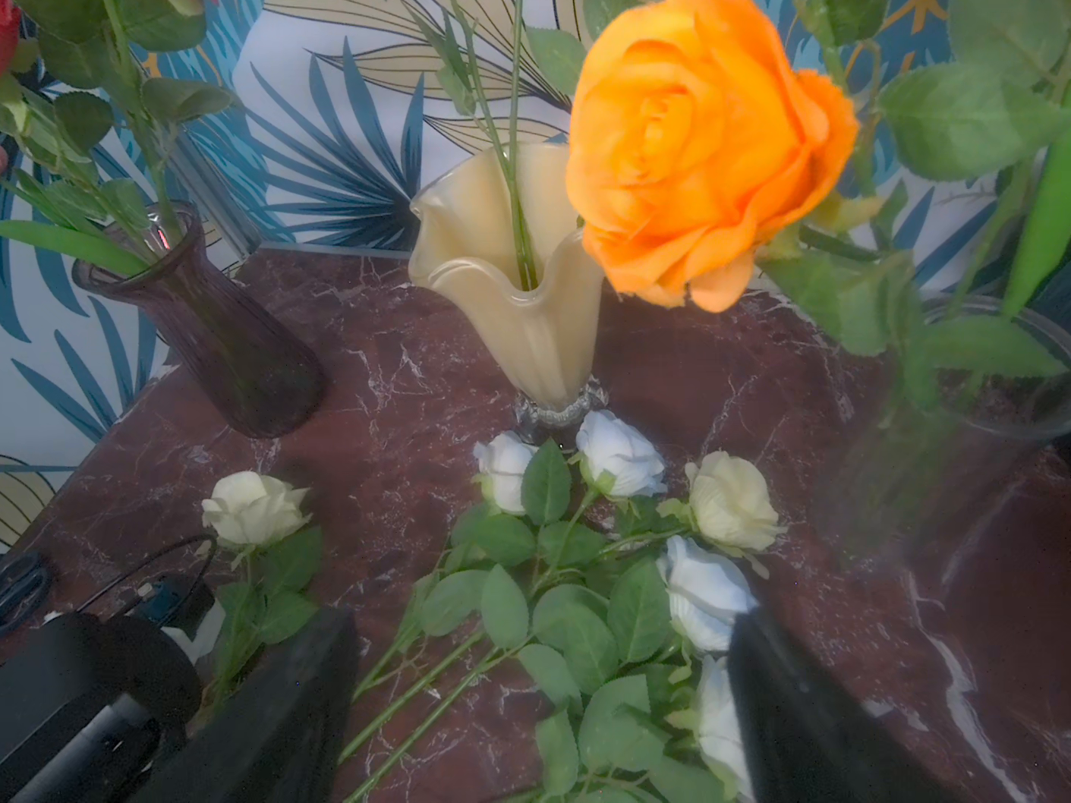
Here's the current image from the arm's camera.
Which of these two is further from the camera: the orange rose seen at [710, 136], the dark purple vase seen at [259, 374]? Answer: The dark purple vase.
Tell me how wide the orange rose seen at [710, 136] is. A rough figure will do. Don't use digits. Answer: Fifty-nine millimetres.
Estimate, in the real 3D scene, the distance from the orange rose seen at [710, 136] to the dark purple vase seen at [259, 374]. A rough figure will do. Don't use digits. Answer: Four hundred ninety-nine millimetres.
